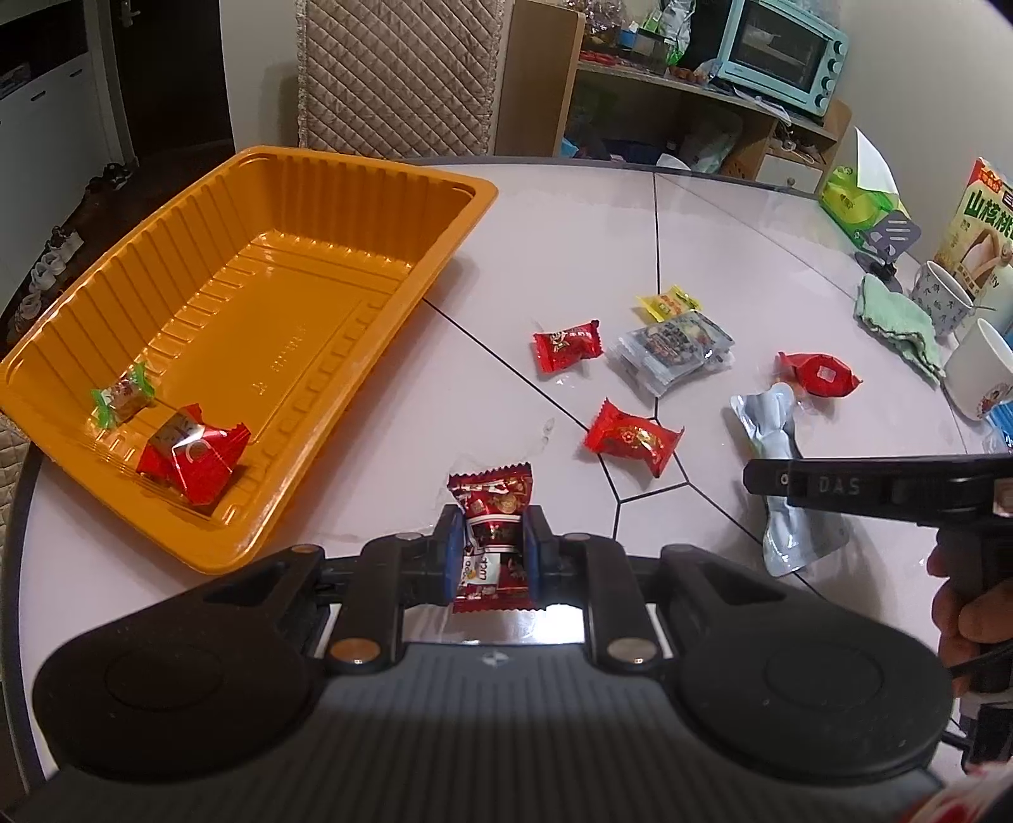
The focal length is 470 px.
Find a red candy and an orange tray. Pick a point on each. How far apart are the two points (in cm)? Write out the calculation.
Red candy: at (557, 349), depth ≈ 26.9 cm
Orange tray: at (261, 292), depth ≈ 29.1 cm
Offset in the image plane ≈ 20.1 cm
Depth offset = 29.1 - 26.9 = 2.2 cm
Total distance = √(offset in the image plane² + depth offset²) = √(20.1² + 2.2²) = 20.2 cm
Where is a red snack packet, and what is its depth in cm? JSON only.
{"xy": [617, 432], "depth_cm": 23.4}
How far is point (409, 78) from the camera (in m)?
0.82
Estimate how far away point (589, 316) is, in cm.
31.5
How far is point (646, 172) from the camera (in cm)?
50.4
